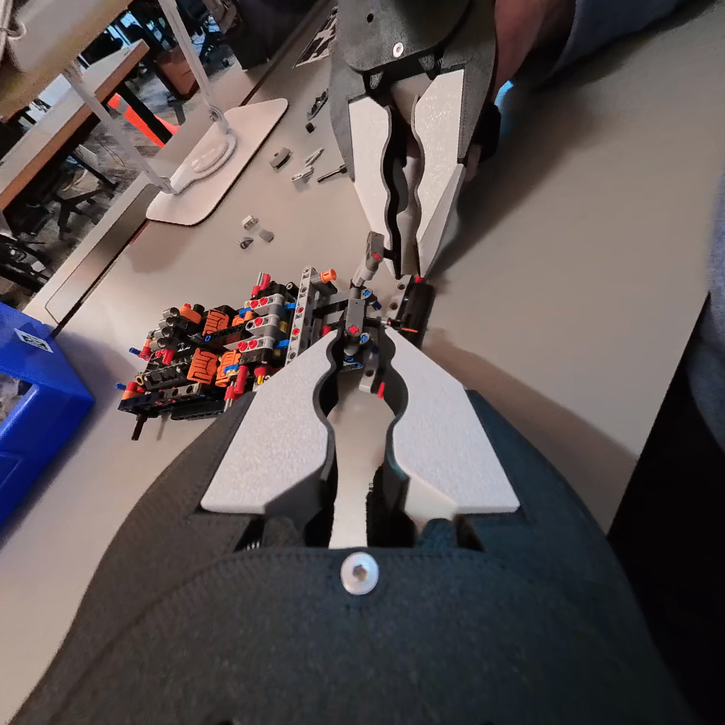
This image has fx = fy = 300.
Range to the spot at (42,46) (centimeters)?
25.4 cm
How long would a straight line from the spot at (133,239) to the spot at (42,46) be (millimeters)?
217 mm
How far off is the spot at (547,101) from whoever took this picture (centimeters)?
23.0 cm
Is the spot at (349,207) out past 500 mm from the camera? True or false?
false
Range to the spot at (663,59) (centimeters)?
20.5 cm
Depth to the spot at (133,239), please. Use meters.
0.443 m
